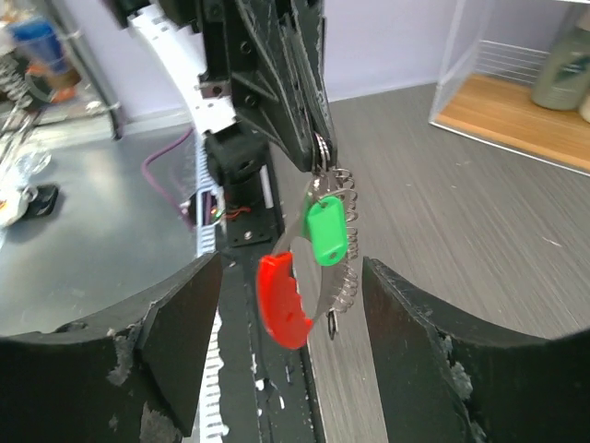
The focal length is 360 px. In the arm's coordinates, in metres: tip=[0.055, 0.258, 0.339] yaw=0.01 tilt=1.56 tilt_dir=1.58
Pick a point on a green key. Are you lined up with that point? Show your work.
Green key: pixel (326, 217)
Spot straight below the gripper: (324, 422)
Gap right in the image ≈ 0.016 m
Gap up in the image ≈ 0.030 m
Image right, in the arm's axes = (cos(yaw), sin(yaw)) = (cos(0.01), sin(0.01)) = (1.000, 0.010)
Image up, in the arm's axes = (-sin(yaw), cos(yaw)) = (-0.010, 1.000)
Move = gap right × image right + gap up × image up = 0.016 × (1.000, 0.010) + 0.030 × (-0.010, 1.000) = (0.016, 0.030) m
Target = tip + move = (0.055, 0.258) + (0.016, 0.030) = (0.071, 0.288) m
Length of the move = √(0.016² + 0.030²) = 0.034 m
Lined up (within 0.02 m)? 0.034 ≥ 0.02, so no
